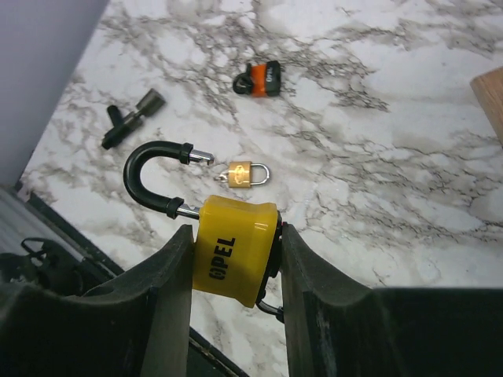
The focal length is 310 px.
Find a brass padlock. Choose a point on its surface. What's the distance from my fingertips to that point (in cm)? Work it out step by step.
Where the fingertips would meet: pixel (240, 231), depth ≈ 14.9 cm
Brass padlock: pixel (238, 176), depth ≈ 42.0 cm
Forward = object depth − fingertip depth = 42.0 − 14.9 = 27.1 cm
Right of the fingertips ≈ -1.4 cm
Down from the fingertips ≈ -3.8 cm
Total distance = √(forward² + right² + down²) = √(27.1² + (-1.4)² + (-3.8)²) = 27.4 cm
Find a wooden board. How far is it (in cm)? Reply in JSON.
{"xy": [486, 86], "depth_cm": 33.6}
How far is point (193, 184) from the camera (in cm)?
45.9
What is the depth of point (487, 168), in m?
0.33
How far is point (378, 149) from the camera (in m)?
0.38
